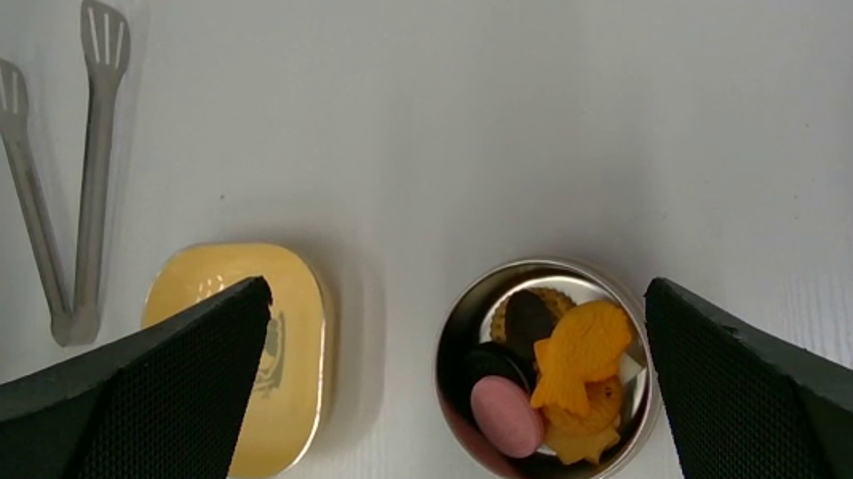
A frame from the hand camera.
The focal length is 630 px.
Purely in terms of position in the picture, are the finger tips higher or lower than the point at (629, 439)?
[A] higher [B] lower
[A]
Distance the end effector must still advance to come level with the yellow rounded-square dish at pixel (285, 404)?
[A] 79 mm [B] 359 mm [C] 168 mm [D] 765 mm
[A]
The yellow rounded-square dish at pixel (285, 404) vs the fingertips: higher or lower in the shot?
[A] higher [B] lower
[B]
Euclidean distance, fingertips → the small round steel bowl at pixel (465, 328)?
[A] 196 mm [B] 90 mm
[A]
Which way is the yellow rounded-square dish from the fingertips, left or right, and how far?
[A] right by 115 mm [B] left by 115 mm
[B]
